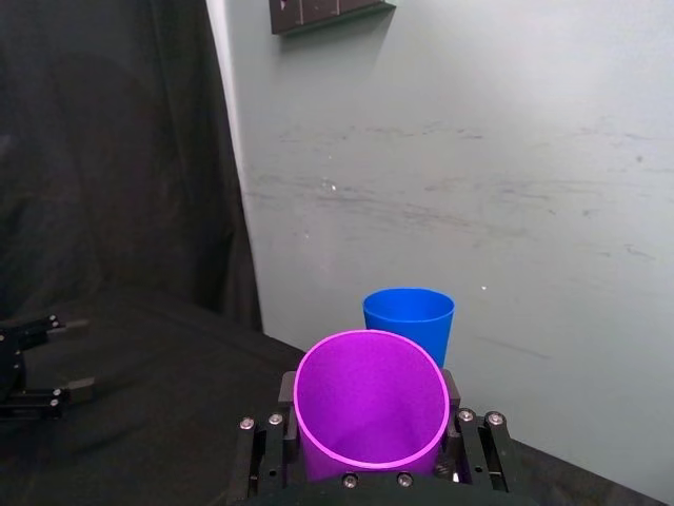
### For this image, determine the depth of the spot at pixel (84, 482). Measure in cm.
Roughly 37.1 cm.

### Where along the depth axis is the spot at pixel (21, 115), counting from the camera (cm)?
I'd say 69.5 cm.

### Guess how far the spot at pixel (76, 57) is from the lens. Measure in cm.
About 73.2 cm from the camera.

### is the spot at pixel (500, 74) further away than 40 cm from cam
Yes.

